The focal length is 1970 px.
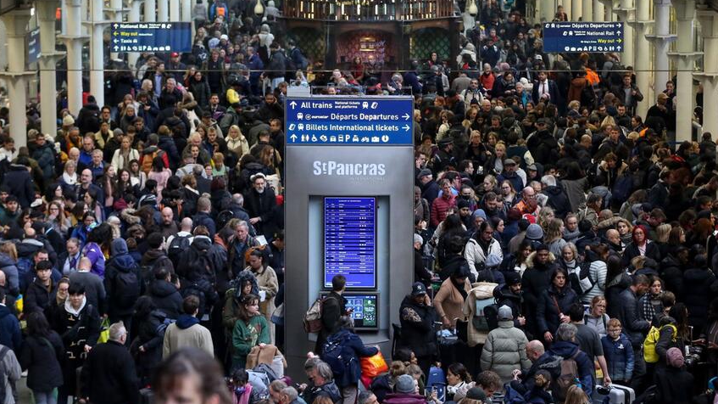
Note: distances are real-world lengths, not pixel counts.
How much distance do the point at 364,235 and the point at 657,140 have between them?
32.2 feet

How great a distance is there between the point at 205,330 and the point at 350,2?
1413 cm

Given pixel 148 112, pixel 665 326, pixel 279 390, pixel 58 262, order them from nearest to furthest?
pixel 279 390
pixel 665 326
pixel 58 262
pixel 148 112

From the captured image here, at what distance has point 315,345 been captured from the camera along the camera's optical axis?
58.7 ft

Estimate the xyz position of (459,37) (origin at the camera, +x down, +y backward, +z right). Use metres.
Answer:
(-2.53, -30.32, 1.55)

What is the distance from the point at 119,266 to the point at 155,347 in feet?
5.77

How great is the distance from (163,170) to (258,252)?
5.40 metres

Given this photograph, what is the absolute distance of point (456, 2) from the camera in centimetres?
2960

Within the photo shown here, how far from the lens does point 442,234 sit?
20778 mm

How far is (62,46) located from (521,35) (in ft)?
25.0

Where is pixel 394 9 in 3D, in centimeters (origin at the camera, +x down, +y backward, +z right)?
(-291, -2980, 54)

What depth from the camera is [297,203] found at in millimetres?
18408

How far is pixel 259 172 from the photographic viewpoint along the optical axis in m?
23.4

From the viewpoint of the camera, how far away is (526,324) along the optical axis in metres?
17.6

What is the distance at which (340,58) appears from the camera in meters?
30.6

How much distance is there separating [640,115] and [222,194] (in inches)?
577

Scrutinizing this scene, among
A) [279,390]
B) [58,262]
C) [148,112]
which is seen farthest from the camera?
[148,112]

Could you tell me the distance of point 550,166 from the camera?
2559cm

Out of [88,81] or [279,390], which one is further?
[88,81]

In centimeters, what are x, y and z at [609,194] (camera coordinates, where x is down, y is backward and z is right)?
(-9, -2398, 306)

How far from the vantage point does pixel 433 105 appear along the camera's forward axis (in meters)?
30.8

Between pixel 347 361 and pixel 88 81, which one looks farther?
pixel 88 81

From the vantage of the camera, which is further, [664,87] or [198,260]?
[664,87]
